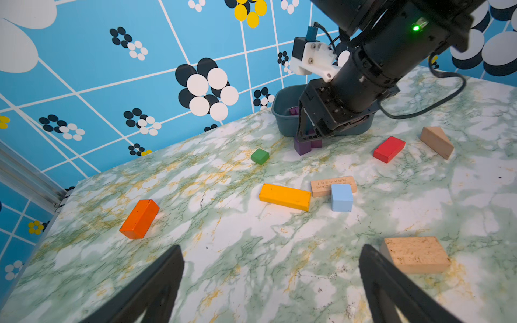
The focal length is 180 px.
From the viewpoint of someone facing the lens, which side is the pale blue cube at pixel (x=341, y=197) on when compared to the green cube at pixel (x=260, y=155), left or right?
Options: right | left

left

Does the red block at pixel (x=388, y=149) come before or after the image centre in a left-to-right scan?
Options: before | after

after

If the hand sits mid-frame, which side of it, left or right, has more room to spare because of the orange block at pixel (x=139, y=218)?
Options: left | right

right

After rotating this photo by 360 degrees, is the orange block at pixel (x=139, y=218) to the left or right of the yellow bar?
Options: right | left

left

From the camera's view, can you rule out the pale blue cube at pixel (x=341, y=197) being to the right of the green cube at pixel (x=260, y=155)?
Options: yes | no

no

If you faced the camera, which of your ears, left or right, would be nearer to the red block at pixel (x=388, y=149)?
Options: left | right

left

